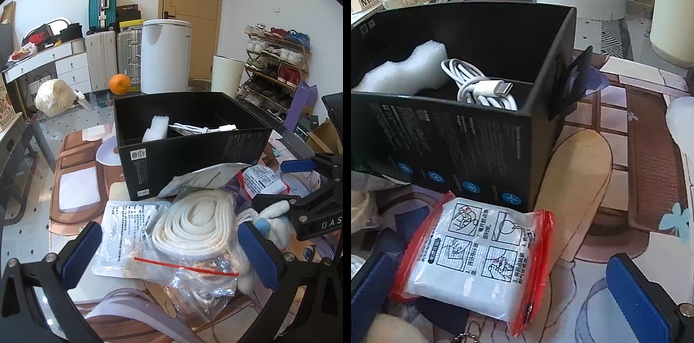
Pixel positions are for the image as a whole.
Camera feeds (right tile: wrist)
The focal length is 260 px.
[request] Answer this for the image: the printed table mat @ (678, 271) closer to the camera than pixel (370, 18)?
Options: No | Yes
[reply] Yes
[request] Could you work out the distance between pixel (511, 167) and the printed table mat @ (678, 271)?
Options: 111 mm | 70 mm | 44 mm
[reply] 111 mm
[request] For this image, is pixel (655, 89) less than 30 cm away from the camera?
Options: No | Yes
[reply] Yes
